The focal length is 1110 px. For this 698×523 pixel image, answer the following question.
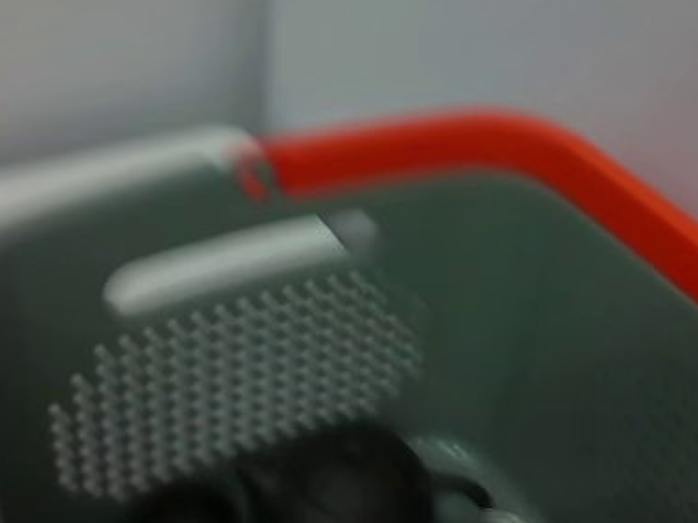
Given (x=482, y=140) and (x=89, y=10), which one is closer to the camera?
(x=482, y=140)

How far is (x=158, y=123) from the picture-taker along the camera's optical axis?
76.9cm

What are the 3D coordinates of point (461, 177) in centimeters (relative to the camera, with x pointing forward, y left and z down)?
(44.7, -4.6, -3.4)

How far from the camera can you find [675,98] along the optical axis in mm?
416

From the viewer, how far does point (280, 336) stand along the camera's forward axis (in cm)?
47.1

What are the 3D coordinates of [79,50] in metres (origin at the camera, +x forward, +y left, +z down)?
(0.706, 0.170, -0.134)

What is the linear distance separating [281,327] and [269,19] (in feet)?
1.076

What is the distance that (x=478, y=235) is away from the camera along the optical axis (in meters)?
0.468

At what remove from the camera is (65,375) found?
16.72 inches

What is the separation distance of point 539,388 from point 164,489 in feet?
0.557

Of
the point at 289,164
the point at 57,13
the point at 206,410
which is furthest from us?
the point at 57,13

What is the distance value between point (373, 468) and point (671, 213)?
163 millimetres

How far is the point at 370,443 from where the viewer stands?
0.473 m

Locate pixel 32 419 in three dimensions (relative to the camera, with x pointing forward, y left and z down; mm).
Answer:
(426, 119, 59)

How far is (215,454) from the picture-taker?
1.625ft

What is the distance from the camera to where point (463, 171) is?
0.446 meters

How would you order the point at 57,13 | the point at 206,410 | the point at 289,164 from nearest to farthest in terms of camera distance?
the point at 289,164, the point at 206,410, the point at 57,13

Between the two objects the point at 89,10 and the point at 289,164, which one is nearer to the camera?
the point at 289,164

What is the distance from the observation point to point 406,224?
0.457 meters

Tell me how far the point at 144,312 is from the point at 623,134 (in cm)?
20.3

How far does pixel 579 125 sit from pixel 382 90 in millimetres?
183

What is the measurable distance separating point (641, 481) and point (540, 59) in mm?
184
